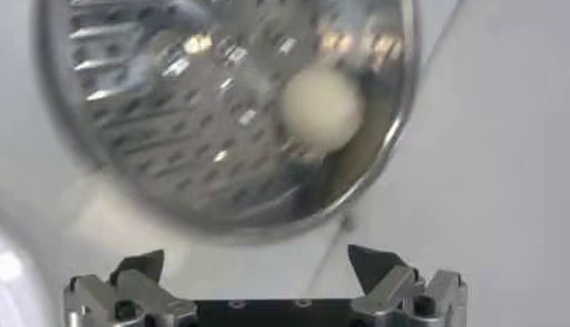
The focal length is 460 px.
Query: Give me the range from the camera to the spot at pixel [411, 191]. Roughly is fine.
Result: 60 centimetres
Query: Which is more close to camera, the spot at pixel [352, 102] or the spot at pixel [95, 186]?
Result: the spot at pixel [352, 102]
Query: Which is nearer in depth, the spot at pixel [43, 284] or the spot at pixel [159, 309]?
Result: the spot at pixel [159, 309]
Query: From where this photo was taken, how far away is the spot at pixel [58, 209]? Roughly is fine.
Result: 44 centimetres
Query: If you stretched a string from the spot at pixel [43, 284] straight to the spot at pixel [95, 186], how long would it be? Roughly is fine.
Result: 11 centimetres
